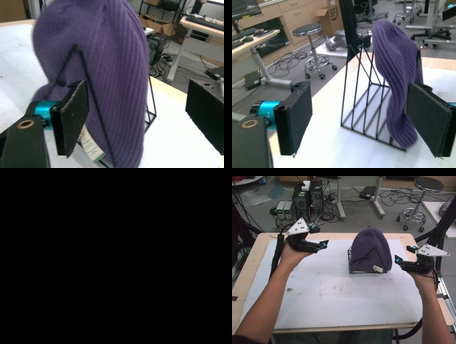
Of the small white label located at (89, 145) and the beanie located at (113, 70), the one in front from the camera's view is the beanie.
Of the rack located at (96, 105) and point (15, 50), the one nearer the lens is the rack located at (96, 105).
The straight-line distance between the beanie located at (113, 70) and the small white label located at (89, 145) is 12 centimeters.
